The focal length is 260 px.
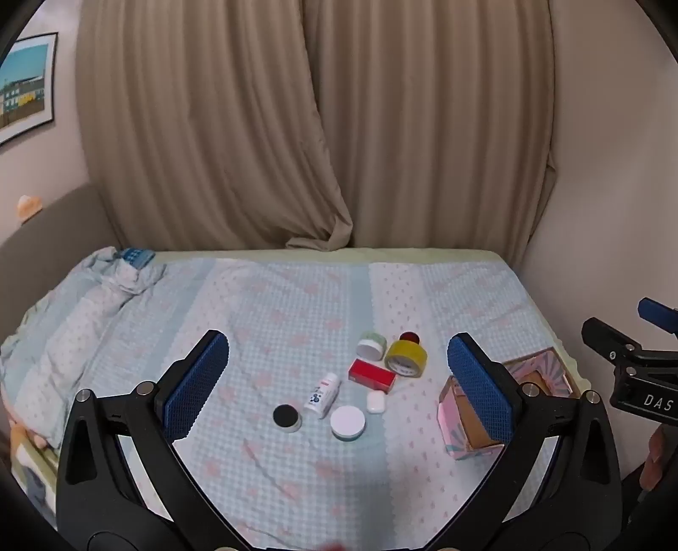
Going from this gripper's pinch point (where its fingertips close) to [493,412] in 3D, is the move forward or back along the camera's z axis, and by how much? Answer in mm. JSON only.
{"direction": "back", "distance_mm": 61}

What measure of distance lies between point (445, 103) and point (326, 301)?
81.2cm

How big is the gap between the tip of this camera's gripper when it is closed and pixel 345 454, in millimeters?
469

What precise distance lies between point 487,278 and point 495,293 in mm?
82

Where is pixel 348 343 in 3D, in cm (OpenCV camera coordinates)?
(2.2, 22.2, 67.7)

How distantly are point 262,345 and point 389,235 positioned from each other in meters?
0.695

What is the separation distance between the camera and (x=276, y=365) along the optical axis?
61.6 centimetres

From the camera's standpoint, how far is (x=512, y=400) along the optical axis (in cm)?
6.2

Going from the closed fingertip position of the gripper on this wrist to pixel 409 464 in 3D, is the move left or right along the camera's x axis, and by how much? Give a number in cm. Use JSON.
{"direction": "right", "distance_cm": 14.0}

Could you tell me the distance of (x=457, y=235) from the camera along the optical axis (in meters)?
1.069

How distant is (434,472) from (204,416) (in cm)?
52.5

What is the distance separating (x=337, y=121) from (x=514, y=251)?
936 millimetres

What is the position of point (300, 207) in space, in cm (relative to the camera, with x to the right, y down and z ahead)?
(-15.9, -21.2, 102.2)

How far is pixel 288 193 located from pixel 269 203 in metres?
0.089

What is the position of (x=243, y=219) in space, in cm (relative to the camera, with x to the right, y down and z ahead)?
(-43.6, -18.5, 110.8)

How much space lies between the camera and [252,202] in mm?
1029

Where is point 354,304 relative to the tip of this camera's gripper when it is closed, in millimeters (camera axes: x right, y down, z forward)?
(44, 100, 667)

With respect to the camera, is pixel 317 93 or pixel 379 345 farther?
pixel 317 93

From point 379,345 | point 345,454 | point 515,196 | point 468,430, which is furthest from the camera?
point 515,196

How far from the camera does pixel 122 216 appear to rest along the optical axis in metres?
1.047

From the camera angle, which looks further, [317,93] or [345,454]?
[317,93]

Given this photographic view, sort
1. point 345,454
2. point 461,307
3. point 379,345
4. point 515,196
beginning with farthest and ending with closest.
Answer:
point 515,196 → point 461,307 → point 379,345 → point 345,454

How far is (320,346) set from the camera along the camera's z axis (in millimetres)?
670

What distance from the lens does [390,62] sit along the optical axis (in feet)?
2.291

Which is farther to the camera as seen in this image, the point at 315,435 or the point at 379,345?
the point at 379,345

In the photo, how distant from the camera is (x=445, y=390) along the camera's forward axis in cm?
47.7

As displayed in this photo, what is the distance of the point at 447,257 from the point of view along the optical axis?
3.232 feet
